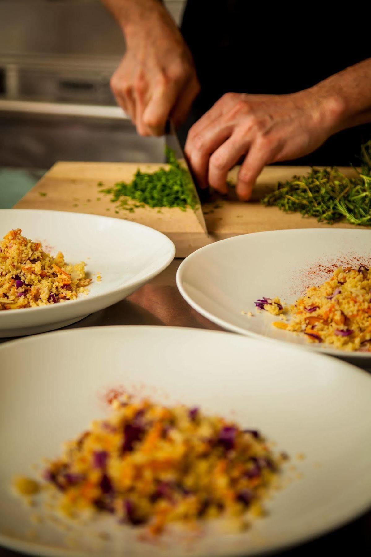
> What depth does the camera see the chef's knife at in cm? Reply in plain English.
The chef's knife sits 91 cm from the camera.
